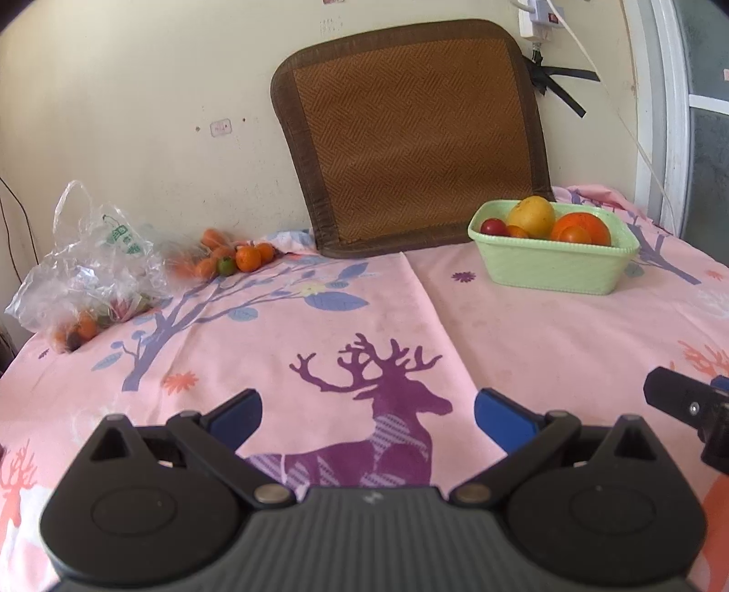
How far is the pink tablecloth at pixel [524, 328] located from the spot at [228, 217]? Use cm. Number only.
46.3

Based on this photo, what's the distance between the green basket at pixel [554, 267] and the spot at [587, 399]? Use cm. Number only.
13.7

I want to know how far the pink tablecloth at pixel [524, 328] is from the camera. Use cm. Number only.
25.2

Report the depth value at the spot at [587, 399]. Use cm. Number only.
17.9

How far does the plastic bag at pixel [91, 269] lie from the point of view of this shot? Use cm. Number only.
36.3

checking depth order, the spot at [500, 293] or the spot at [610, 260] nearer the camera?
spot at [610, 260]

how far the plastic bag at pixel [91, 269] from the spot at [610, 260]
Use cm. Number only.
62.7

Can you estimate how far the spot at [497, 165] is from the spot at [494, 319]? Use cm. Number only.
31.7

